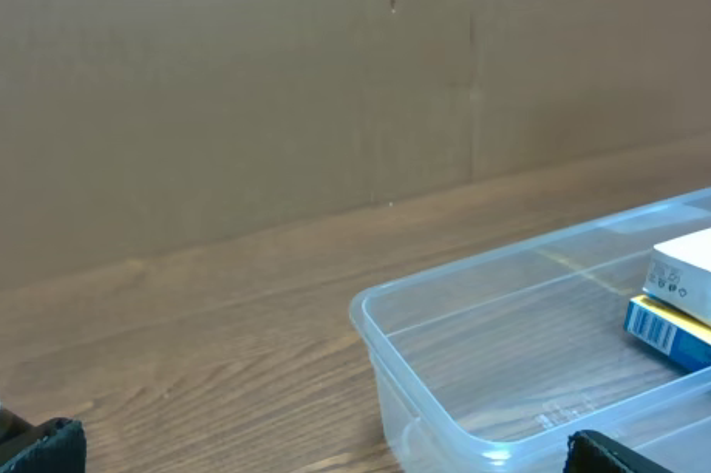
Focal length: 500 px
To be level with the container @ (512,367), the gripper must still advance 216mm.
To bring the tool in line with the container @ (512,367), nudge it right.
